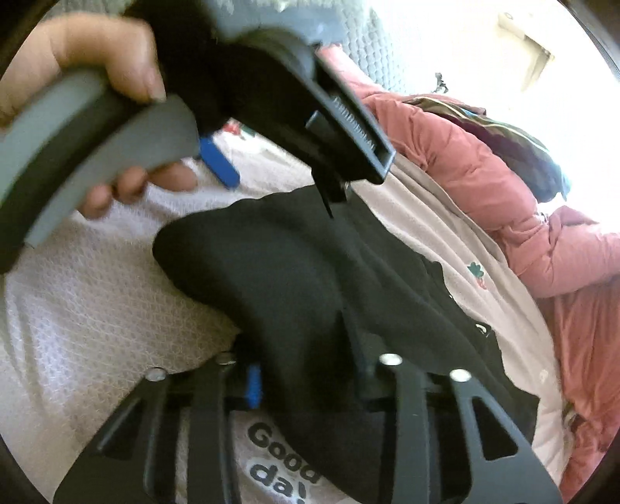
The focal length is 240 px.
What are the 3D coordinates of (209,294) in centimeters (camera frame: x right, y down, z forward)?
(-4.6, 1.8, 10.2)

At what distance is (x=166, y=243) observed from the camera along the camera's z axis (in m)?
0.11

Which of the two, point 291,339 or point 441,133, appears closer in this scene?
point 291,339

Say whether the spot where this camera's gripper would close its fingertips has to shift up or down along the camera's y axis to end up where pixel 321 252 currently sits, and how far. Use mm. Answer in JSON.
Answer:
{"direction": "up", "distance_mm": 38}

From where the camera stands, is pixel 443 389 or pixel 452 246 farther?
pixel 452 246

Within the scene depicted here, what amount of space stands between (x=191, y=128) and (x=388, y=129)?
1.586ft

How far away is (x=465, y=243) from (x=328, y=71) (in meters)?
0.43

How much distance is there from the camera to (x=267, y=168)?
24.7cm

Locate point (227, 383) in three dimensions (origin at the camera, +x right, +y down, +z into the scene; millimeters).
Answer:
(-28, 44, 69)

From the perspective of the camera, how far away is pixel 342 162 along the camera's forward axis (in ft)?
0.33

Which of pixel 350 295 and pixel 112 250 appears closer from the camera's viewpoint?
pixel 112 250

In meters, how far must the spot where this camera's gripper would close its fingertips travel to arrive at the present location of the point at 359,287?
0.04

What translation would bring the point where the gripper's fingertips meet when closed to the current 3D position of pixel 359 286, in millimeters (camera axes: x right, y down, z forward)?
(31, -16, 19)

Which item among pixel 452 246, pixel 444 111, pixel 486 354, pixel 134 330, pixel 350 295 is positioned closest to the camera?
pixel 134 330

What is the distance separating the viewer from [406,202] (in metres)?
0.36

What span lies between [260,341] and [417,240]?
0.26 meters

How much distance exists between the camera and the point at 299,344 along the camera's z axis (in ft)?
0.33

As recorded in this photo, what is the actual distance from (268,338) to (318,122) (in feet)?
0.29

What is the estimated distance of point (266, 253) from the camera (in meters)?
0.13

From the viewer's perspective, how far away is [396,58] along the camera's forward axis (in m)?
0.81

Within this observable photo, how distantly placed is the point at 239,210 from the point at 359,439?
0.483 feet

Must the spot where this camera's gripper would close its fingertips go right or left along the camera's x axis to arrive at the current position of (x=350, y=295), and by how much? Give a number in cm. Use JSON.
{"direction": "right", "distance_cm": 2.5}

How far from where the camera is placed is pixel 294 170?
0.27 meters

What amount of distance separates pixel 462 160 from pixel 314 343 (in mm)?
490

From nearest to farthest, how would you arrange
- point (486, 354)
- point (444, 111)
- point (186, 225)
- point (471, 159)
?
point (186, 225), point (486, 354), point (471, 159), point (444, 111)

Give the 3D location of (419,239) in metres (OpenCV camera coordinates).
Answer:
(0.150, -0.020, 0.296)

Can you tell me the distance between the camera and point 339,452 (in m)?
0.08
